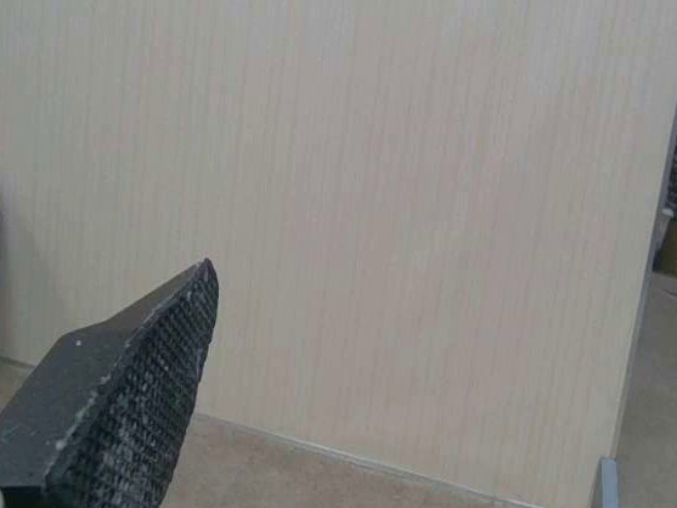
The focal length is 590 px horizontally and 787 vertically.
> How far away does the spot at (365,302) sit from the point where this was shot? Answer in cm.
Approx. 104.0 cm.
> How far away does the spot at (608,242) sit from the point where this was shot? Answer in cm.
Approx. 93.2 cm.
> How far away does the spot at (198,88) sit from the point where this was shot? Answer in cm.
Approx. 104.9 cm.
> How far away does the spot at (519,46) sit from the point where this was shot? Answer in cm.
Approx. 91.6 cm.
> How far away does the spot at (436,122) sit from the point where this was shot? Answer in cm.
Approx. 96.5 cm.
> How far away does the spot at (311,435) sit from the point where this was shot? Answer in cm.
Approx. 110.9 cm.
